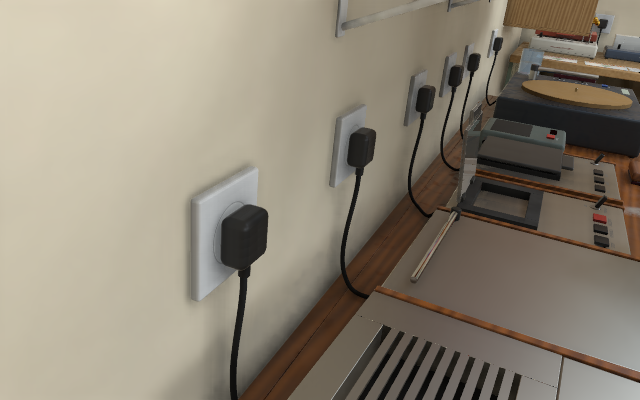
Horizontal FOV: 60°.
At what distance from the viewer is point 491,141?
46.48 inches

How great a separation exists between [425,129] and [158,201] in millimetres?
831

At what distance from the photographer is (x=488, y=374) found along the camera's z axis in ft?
1.42

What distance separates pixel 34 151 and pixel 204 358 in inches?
10.27

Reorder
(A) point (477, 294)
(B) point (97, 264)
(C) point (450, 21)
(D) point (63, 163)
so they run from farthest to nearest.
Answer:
1. (C) point (450, 21)
2. (A) point (477, 294)
3. (B) point (97, 264)
4. (D) point (63, 163)

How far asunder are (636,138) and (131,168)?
4.673 ft

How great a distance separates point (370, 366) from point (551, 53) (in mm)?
2416

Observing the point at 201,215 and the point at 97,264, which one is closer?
the point at 97,264

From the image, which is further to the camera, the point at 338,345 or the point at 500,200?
the point at 500,200

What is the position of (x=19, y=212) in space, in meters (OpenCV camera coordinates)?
(-0.139, 0.006, 0.256)

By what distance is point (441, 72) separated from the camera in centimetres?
112.0

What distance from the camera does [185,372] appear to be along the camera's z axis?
0.44 meters

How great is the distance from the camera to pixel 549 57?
92.24 inches

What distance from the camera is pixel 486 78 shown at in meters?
1.89

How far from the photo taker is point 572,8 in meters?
1.84

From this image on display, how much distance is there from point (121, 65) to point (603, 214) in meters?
0.85

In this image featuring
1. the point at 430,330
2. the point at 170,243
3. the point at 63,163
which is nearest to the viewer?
the point at 63,163

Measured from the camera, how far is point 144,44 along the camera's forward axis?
0.31 m

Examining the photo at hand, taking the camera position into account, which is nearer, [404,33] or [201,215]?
[201,215]

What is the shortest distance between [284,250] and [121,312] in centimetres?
24.2

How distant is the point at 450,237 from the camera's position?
0.69 m

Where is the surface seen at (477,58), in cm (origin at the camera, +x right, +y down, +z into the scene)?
(37.8, -34.0, 133.5)

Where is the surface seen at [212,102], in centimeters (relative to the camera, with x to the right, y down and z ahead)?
(-7.4, -6.7, 38.2)
